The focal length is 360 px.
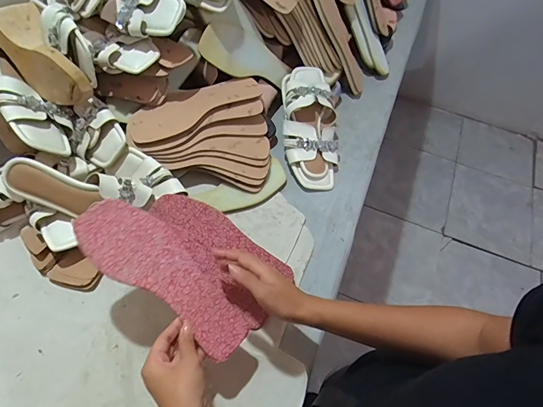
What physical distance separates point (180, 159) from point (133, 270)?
0.238 meters

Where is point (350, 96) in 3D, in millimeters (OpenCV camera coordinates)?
(169, -230, 773)

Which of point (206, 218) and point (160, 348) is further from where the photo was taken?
point (206, 218)

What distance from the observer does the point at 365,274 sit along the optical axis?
1.379 m

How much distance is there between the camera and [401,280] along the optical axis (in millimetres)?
1392

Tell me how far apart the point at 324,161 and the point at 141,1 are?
395mm

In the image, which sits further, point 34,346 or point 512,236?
point 512,236

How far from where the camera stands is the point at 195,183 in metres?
0.645

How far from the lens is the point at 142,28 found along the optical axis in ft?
1.834

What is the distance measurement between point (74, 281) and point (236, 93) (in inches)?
16.22

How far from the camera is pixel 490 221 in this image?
1566mm

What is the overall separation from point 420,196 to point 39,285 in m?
1.483

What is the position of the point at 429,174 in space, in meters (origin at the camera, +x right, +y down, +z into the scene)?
(0.735, -0.134, 1.675)

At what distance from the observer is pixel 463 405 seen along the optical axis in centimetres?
21.7

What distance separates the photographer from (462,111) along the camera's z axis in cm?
181.3

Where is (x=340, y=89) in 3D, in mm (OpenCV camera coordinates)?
(145, -241, 761)

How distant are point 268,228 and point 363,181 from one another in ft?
0.677

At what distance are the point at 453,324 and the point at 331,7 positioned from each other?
0.609 meters

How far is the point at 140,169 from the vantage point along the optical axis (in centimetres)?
57.0

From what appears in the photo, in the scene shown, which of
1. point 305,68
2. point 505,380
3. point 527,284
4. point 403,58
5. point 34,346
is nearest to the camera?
point 505,380

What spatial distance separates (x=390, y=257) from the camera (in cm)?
144.9

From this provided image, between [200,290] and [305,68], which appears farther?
[305,68]

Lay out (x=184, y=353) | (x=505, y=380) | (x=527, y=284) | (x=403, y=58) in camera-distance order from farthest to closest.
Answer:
(x=527, y=284) → (x=403, y=58) → (x=184, y=353) → (x=505, y=380)
